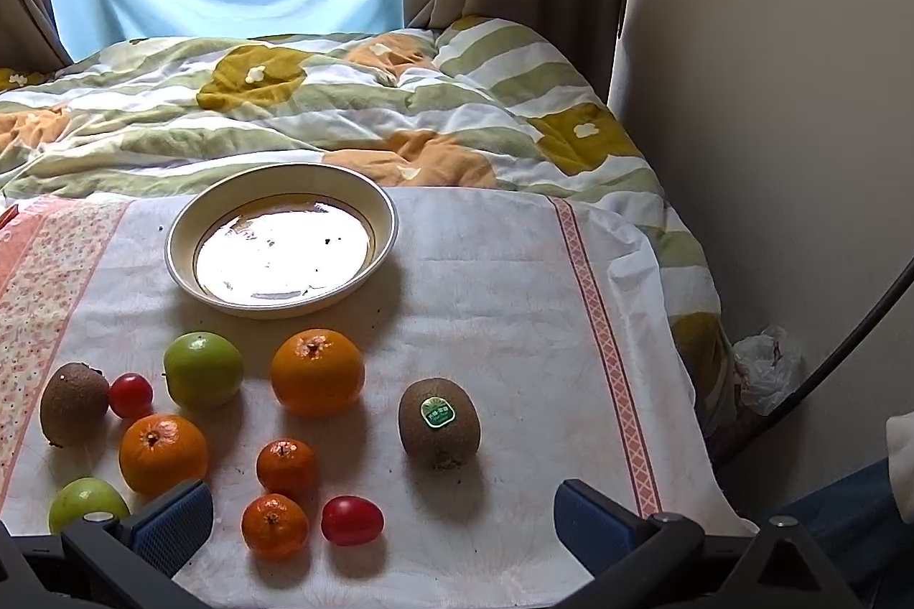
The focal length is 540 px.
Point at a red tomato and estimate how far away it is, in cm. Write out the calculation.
Position in the image: (352, 520)
Endpoints: (321, 521), (384, 521)
Size in pixels = 384 - 321 = 63 px
Physical size ≈ 3.7 cm
Depth = focal length * physical size / size in pixels = 540 * 3.7 / 63 = 31.7 cm
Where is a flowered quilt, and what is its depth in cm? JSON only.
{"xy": [257, 96], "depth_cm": 99.2}
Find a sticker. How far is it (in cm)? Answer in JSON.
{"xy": [438, 423], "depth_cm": 32.1}
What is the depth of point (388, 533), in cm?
31.5
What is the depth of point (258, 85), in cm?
101.4
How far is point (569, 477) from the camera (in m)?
0.336
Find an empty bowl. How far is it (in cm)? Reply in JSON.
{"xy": [386, 222], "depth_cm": 45.7}
